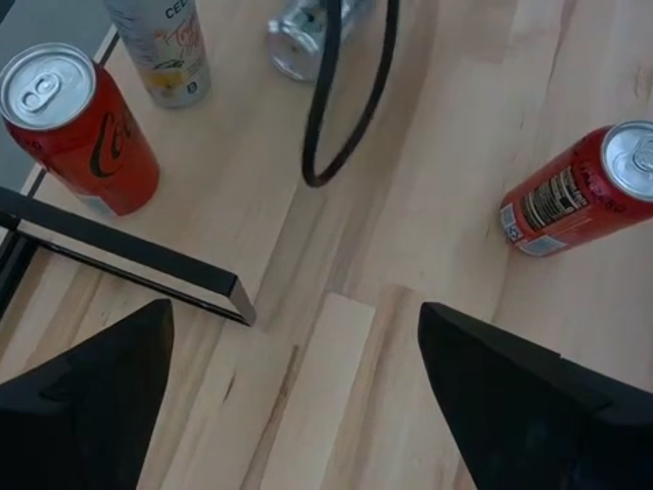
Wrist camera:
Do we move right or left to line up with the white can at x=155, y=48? Left, that's it.
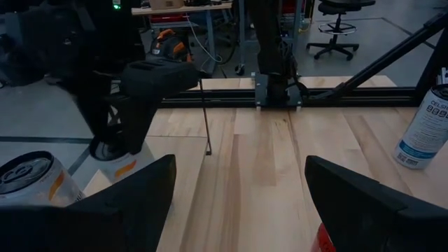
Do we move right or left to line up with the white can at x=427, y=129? Right, that's it.
